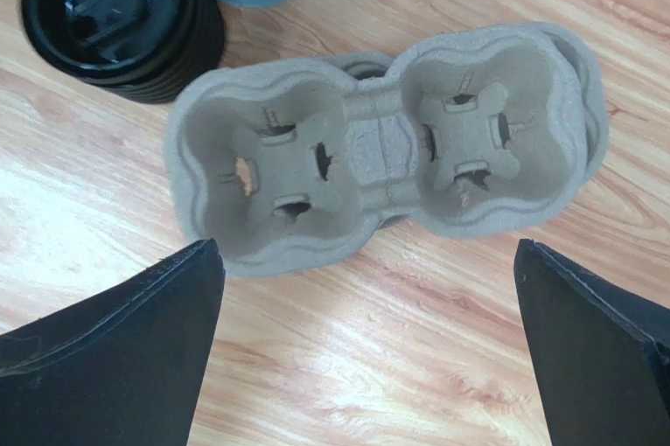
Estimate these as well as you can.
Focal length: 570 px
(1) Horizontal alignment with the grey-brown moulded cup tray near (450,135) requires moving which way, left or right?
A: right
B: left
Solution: A
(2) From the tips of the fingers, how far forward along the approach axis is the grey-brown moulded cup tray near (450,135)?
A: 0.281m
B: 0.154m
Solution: B
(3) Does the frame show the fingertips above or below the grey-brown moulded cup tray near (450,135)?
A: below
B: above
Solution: A
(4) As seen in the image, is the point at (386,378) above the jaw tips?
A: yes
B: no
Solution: B
